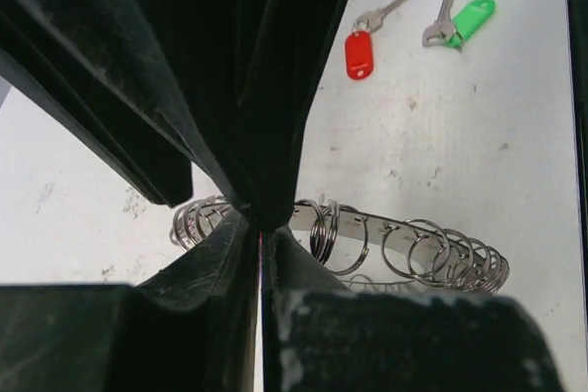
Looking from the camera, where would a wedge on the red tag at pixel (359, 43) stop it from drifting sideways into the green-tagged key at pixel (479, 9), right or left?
right
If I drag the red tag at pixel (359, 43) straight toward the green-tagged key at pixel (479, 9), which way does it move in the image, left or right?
right
